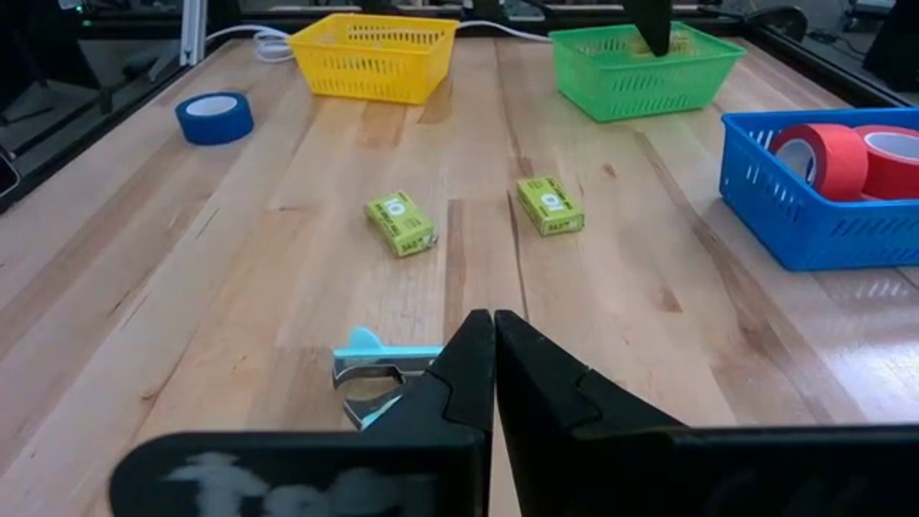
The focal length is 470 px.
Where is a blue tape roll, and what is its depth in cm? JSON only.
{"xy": [216, 114], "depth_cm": 40.2}
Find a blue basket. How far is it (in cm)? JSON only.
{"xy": [822, 234], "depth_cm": 25.0}
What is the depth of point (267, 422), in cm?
20.7
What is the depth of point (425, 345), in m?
0.240
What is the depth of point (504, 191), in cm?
35.0
